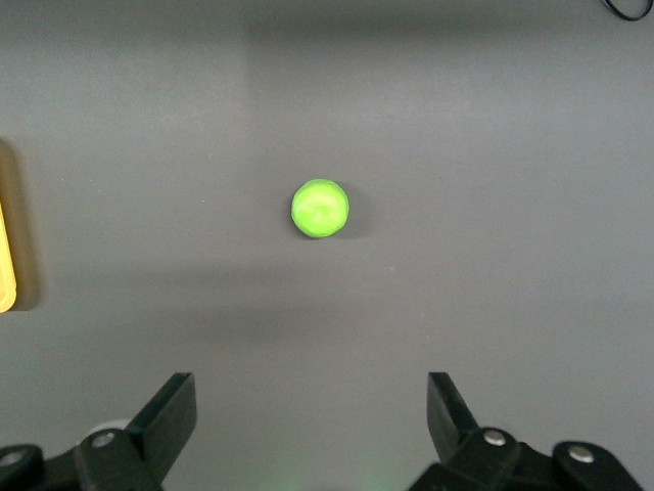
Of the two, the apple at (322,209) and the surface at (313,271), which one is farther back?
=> The more distant is the surface at (313,271).
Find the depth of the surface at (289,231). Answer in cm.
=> About 58.6 cm from the camera.
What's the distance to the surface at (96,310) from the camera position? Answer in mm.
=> The depth is 624 mm.
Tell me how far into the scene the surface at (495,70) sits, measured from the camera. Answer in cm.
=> It's roughly 52.6 cm from the lens.
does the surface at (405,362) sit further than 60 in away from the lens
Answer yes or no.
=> no
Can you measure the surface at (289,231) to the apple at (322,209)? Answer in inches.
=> Estimated: 3.7 in.
